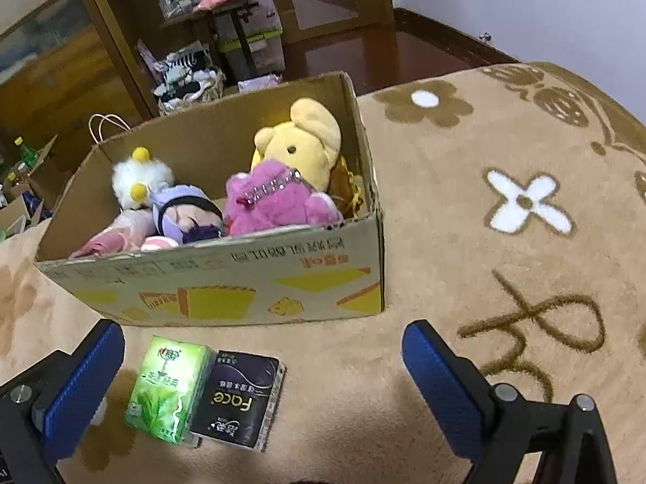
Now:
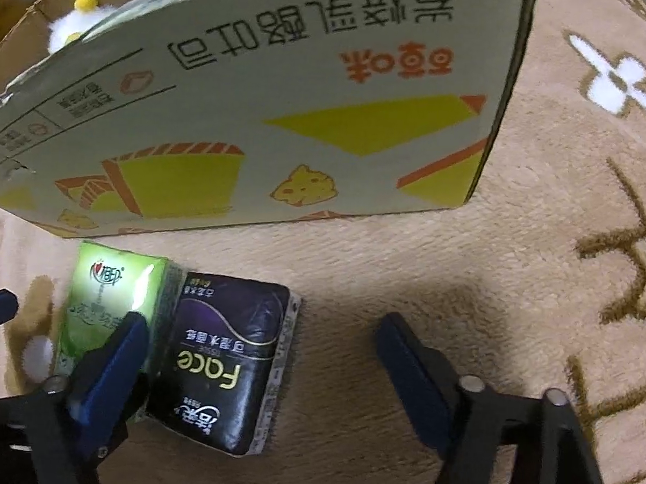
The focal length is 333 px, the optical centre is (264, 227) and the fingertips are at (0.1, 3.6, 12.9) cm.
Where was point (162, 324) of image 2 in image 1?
[204, 378]
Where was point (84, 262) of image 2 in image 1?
[154, 347]
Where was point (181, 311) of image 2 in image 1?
[216, 371]
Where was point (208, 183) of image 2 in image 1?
[235, 303]
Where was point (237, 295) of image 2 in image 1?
[249, 363]
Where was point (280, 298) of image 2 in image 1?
[274, 365]
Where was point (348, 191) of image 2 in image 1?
[310, 308]
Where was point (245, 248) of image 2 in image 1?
[252, 338]
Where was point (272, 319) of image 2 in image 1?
[269, 375]
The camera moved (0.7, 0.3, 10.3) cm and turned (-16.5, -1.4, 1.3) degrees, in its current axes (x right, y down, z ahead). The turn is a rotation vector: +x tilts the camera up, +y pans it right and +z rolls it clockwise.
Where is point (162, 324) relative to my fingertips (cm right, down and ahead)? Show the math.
Same point in image 1: (204, 378)
Lens distortion: significant, but it mostly cancels in the depth
Without the rotation = (204, 378) rotated by (16.5, 1.4, -1.3) degrees = (219, 274)
Parallax in x = 219 − 162 = 57 px
Pixels from centre = 219 − 264 = -45 px
Depth = (focal length × move right − pixels from centre × move ahead) / parallax = (333 × 0.7 − (-45) × 10.3) / 57 = (233.1 − (-463.5)) / 57 = 696.6 / 57 = 12.2 cm
Right of the camera ≈ -4.0 cm
Down from the camera ≈ 3.8 cm
From the fingertips = (right, down, depth) − fingertips = (-4.0, 3.8, 12.2) − (0.1, 3.6, 12.9) = (-4.1, 0.2, -0.7) cm
Between the fingers? maybe
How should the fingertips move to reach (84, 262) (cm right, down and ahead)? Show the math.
Same point in image 1: (154, 347)
Lens distortion: too large to triangulate
Depth ≈ 13.8 cm
Right of the camera ≈ -8.3 cm
Down from the camera ≈ 1.7 cm
From the fingertips = (right, down, depth) − fingertips = (-8.3, 1.7, 13.8) − (0.1, 3.6, 12.9) = (-8.4, -1.9, 0.9) cm
Between the fingers? no
